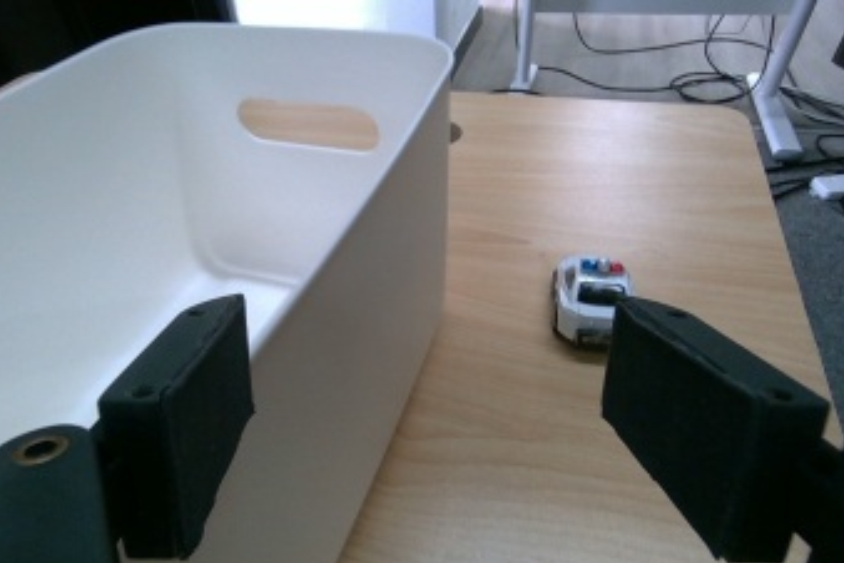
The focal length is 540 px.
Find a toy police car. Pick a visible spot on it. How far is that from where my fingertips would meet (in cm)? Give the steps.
Where the fingertips would meet: pixel (422, 330), depth: about 11.2 cm
Toy police car: pixel (591, 280), depth: about 27.7 cm
Ahead = object depth - fingertip depth = 27.7 - 11.2 = 16.5 cm
Right of the fingertips: about 9.9 cm
Down from the fingertips: about -1.6 cm
Total distance = sqrt(ahead^2 + right^2 + down^2) = sqrt(16.5^2 + 9.9^2 + (-1.6)^2) = 19.3 cm
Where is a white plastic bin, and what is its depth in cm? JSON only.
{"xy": [88, 205], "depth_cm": 27.7}
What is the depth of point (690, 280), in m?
0.318
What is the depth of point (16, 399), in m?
0.256
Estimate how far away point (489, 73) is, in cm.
197.2
